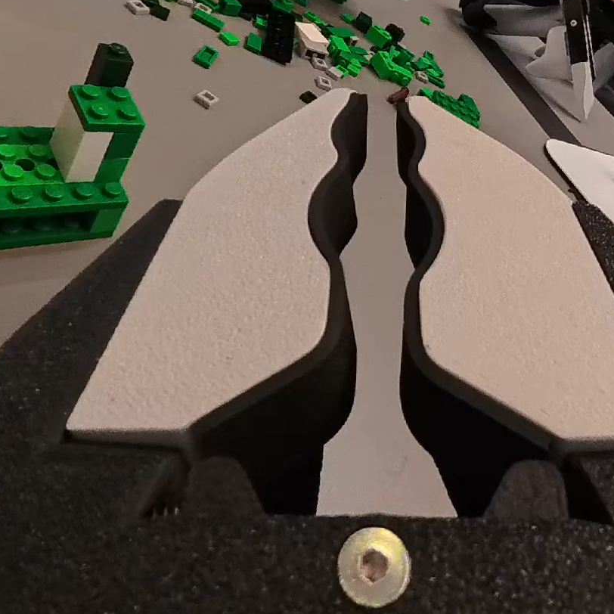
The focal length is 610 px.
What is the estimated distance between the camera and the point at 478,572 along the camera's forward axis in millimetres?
55

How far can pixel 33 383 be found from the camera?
0.076m

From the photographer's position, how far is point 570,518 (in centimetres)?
6.5

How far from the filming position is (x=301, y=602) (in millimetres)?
55

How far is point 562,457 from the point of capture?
65 millimetres

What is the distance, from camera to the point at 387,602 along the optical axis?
0.058m

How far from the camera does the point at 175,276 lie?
8.5 centimetres

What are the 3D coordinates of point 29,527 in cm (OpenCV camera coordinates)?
(-2.4, 1.8, 6.6)

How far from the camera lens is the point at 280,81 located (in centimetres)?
30.4

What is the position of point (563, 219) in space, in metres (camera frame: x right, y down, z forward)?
(0.038, -0.013, 0.087)

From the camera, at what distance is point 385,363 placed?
21.8cm
